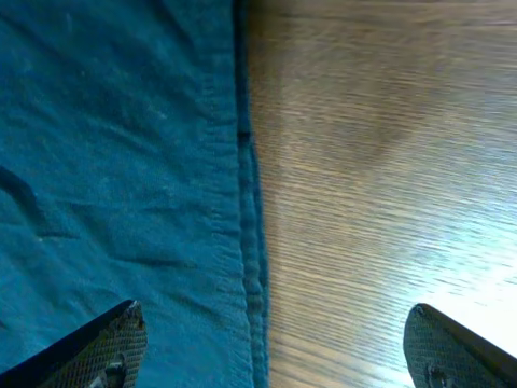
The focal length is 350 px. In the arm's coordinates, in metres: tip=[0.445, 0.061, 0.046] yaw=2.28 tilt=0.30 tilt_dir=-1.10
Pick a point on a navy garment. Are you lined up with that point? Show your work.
Navy garment: pixel (97, 195)
Spot straight below the gripper: (315, 230)
Offset right in the picture ≈ -0.114 m
Offset up in the picture ≈ 0.001 m
Picture right, in the arm's axes = (cos(yaw), sin(yaw)) = (cos(2.28), sin(2.28)) = (-0.651, 0.759)
Picture up, in the arm's axes = (-sin(yaw), cos(yaw)) = (-0.759, -0.651)
Move = offset right * picture right + offset up * picture up = -0.114 * (-0.651, 0.759) + 0.001 * (-0.759, -0.651) = (0.073, -0.087) m
Target = tip + move = (0.445, 0.061) + (0.073, -0.087) = (0.518, -0.026) m
Distance to move = sqrt(0.073^2 + (-0.087)^2) = 0.114 m
Lined up (within 0.02 m)? 0.114 >= 0.02, so no
